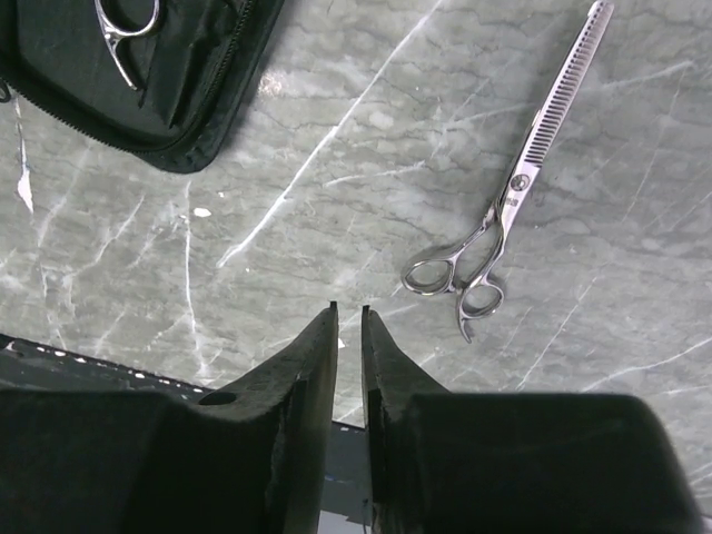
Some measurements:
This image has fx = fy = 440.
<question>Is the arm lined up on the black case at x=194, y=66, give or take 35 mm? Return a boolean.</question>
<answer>false</answer>
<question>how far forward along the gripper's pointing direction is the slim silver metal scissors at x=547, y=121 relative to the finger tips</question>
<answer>76 mm</answer>
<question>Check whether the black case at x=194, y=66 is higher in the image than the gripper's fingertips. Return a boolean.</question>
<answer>true</answer>
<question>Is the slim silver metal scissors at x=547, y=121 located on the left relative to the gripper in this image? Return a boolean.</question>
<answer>false</answer>
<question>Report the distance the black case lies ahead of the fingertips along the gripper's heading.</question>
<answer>84 mm</answer>
